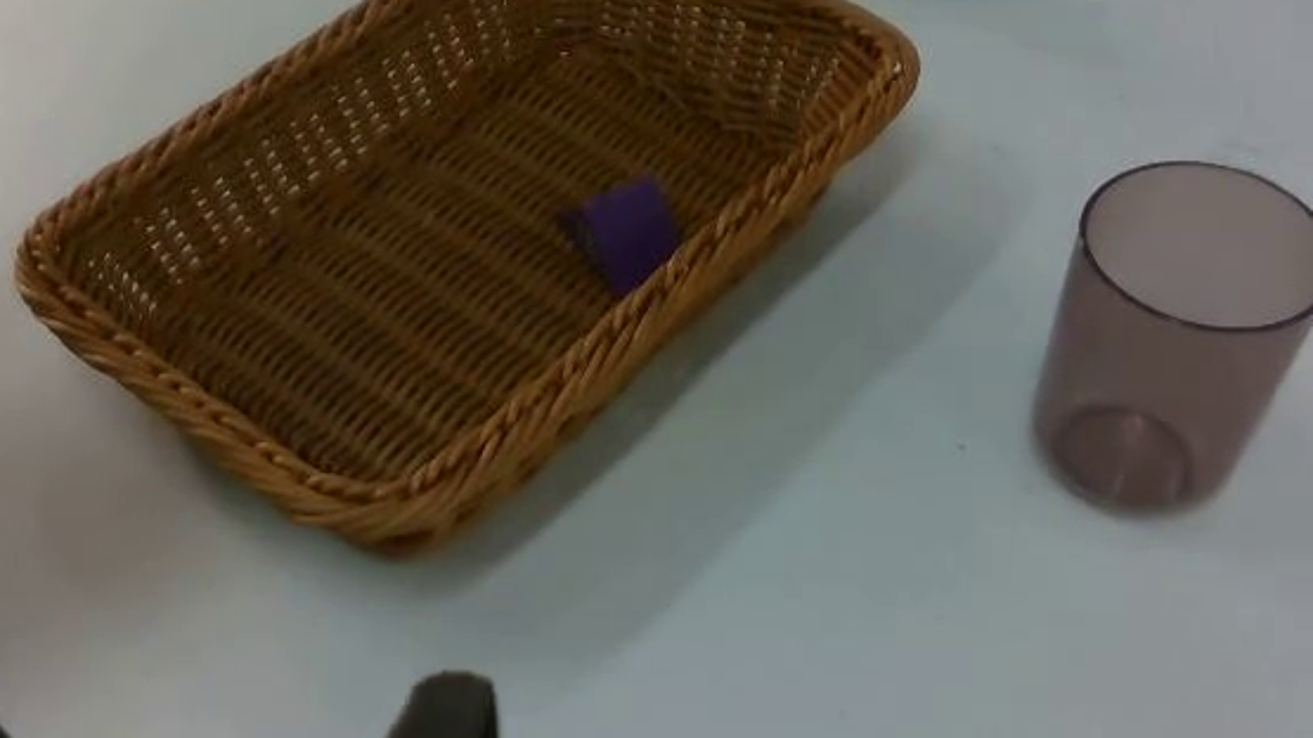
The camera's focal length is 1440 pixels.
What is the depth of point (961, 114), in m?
0.603
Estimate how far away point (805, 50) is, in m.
0.557
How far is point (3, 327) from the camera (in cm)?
54.8
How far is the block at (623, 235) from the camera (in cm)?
51.5
